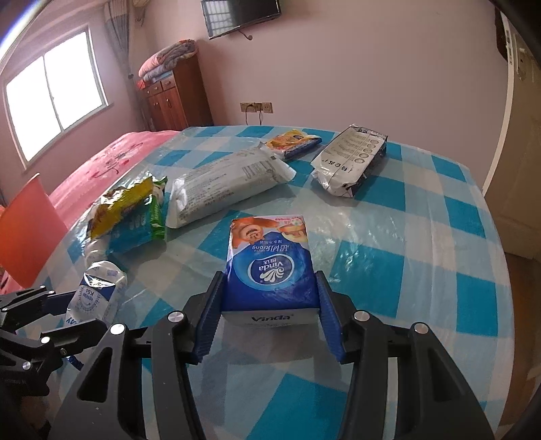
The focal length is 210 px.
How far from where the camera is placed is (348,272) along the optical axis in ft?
0.484

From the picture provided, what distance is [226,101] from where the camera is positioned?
168.8cm

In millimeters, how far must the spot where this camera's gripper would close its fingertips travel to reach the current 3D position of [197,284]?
67

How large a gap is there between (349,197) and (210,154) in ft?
0.756

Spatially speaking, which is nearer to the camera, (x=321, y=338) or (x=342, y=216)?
(x=321, y=338)

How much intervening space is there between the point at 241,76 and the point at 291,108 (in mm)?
534

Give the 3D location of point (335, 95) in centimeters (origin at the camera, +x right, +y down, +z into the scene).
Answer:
(40.3, -82.3, 111.3)

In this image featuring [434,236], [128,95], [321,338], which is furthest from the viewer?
[128,95]

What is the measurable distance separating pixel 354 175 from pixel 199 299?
180 mm

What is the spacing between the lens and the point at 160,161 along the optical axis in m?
0.337

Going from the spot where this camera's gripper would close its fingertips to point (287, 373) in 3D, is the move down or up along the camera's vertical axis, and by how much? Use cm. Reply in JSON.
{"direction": "down", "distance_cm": 5.5}

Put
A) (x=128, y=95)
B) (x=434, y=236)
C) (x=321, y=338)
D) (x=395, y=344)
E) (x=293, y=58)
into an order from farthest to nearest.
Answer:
(x=128, y=95) > (x=293, y=58) > (x=434, y=236) > (x=321, y=338) > (x=395, y=344)

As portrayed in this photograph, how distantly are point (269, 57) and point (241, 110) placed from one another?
0.606 m

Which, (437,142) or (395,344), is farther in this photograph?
(437,142)

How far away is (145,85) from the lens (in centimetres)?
168.4

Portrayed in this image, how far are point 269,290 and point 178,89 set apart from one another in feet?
6.892

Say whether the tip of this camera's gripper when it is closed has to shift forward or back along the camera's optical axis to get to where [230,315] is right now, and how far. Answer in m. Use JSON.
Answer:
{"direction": "back", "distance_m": 0.025}

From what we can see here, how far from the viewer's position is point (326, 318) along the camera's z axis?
0.090 m

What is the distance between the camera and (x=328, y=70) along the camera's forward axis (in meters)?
1.010

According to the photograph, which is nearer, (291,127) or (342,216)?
(342,216)

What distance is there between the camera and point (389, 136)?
1.069m

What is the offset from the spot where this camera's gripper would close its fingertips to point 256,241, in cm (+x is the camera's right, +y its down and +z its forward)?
(-1.1, -2.6, 0.1)

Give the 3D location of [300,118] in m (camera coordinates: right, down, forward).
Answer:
(0.204, -0.783, 1.395)

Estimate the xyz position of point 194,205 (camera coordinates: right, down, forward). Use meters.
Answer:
(-0.077, -0.019, 0.198)

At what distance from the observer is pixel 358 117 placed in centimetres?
112.4

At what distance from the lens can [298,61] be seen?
42.18 inches

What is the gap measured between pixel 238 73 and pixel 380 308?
6.093ft
